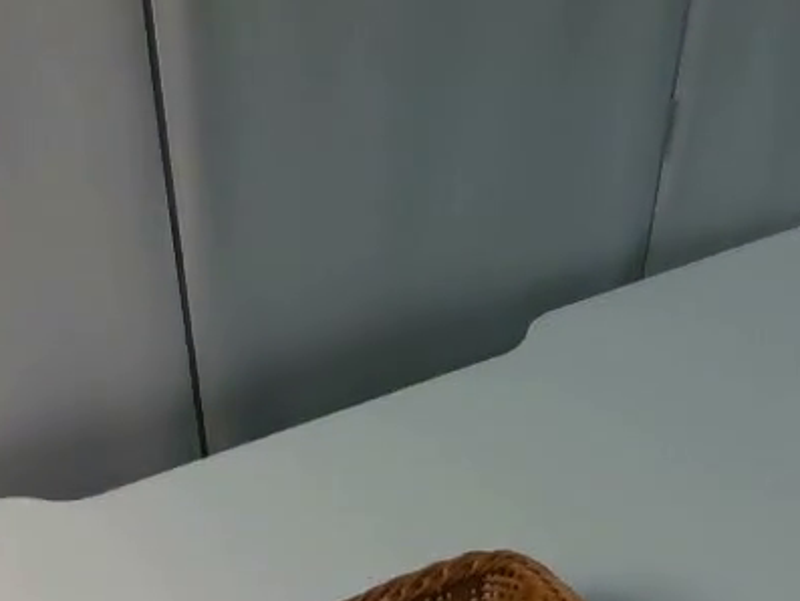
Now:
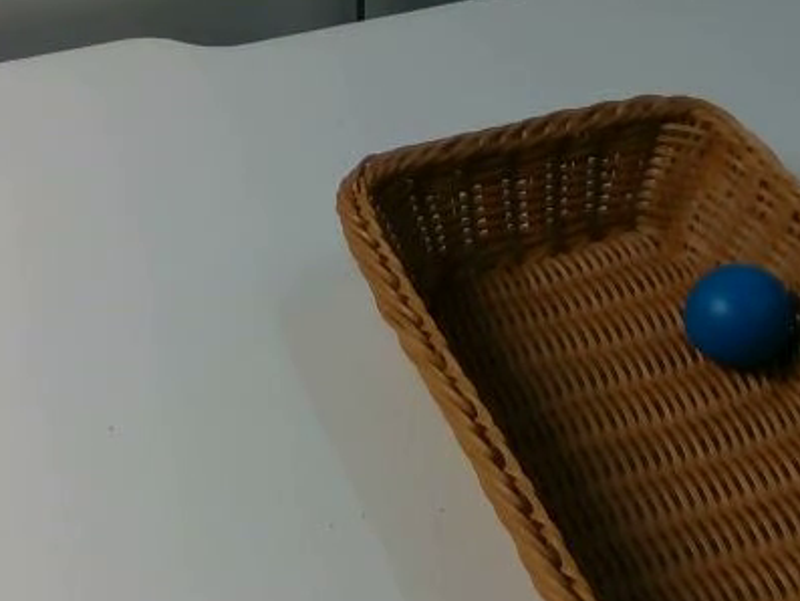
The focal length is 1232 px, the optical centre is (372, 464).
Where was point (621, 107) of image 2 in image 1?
[447, 569]
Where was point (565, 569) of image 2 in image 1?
out of view
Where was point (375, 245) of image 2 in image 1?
out of view
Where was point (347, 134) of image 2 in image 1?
[203, 582]
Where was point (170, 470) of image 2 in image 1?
out of view
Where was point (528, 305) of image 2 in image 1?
out of view
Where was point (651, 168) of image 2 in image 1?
out of view
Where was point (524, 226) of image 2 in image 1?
out of view
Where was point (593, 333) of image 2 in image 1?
out of view
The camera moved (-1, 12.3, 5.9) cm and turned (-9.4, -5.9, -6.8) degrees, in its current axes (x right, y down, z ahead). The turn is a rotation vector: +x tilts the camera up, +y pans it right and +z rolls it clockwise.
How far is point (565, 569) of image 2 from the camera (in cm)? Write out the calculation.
Same point in image 1: out of view, so can't triangulate
Depth ~ 41.3 cm
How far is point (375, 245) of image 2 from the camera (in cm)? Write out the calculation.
Same point in image 1: out of view, so can't triangulate
Depth ~ 51.8 cm
